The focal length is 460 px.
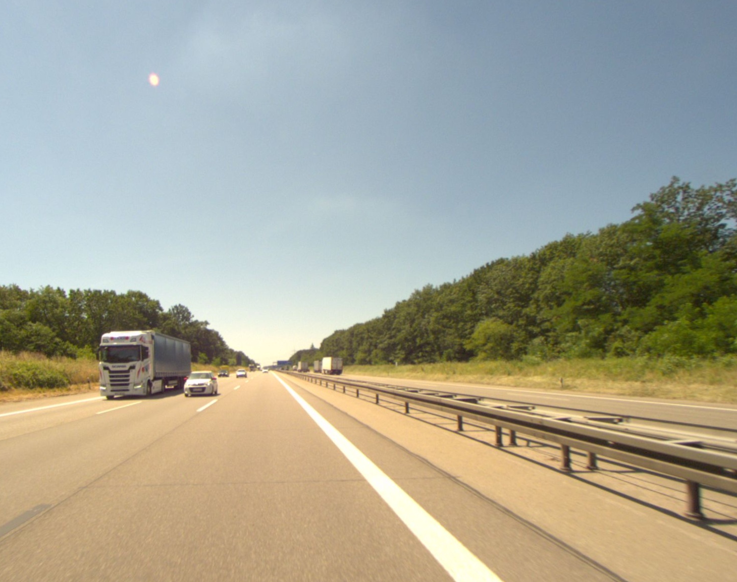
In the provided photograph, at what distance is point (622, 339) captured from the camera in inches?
1798

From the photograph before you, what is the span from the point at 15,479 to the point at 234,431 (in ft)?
18.1

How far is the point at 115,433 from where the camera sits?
34.1 ft

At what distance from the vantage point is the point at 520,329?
7375 cm

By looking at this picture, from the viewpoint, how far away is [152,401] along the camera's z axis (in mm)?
20977

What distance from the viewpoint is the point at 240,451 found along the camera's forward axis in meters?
8.33

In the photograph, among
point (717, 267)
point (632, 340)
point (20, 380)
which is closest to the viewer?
point (20, 380)

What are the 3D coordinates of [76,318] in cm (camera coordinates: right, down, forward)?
(-4544, 372, 6381)

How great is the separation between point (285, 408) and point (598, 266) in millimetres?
47937

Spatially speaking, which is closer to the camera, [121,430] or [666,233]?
[121,430]

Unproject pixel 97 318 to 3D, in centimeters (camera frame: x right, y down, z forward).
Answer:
(-4390, 382, 6690)

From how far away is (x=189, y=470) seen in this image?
666 cm

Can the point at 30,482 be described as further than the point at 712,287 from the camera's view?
No

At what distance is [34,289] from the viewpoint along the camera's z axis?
60782 mm

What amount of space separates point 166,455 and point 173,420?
19.6 ft

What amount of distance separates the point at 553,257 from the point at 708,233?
61.5 ft

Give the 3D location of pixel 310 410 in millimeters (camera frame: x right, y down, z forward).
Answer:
(-2199, 4271, 16011)

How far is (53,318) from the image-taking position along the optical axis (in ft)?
198

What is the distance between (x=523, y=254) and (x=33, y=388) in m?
79.4

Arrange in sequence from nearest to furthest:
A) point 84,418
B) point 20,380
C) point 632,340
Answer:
point 84,418 < point 20,380 < point 632,340

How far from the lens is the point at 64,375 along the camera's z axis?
30.9 meters

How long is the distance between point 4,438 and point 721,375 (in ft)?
115

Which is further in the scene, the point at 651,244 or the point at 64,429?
the point at 651,244
